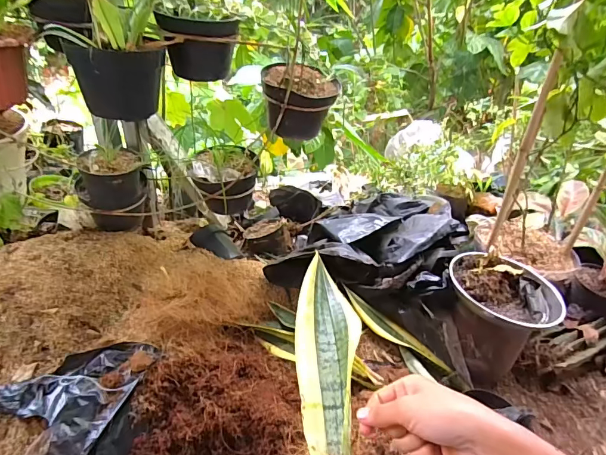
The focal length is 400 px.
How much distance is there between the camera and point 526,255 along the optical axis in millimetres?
1132

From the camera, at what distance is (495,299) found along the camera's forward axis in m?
0.92

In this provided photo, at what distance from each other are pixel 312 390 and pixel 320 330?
81mm

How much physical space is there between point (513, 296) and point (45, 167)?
156.8 cm

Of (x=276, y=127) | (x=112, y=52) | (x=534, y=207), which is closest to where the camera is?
(x=112, y=52)

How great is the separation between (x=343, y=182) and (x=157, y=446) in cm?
128.0

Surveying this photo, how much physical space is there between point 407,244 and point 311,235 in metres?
0.27

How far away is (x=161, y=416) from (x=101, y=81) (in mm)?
627

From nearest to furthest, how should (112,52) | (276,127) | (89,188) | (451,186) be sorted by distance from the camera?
(112,52) < (276,127) < (89,188) < (451,186)

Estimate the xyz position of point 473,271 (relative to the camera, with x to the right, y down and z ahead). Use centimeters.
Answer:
(41.4, 10.6, 98.0)

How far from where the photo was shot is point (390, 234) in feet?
3.73

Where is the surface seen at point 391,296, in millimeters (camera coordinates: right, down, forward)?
(226, 177, 1028)

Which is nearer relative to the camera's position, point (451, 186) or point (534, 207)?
point (534, 207)

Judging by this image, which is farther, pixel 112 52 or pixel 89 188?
pixel 89 188

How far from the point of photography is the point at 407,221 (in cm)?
118.2

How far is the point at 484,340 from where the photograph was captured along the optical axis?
91.4 cm

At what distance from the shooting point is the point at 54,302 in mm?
864

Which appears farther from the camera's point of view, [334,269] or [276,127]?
[334,269]

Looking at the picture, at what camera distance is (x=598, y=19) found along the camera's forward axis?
2.899 ft

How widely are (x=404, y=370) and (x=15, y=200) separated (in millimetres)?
1073

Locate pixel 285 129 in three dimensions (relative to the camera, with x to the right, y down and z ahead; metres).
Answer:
(-0.040, -0.223, 0.919)

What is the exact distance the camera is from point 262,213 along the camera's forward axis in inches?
53.93

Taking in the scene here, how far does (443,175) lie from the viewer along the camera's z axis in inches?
63.31
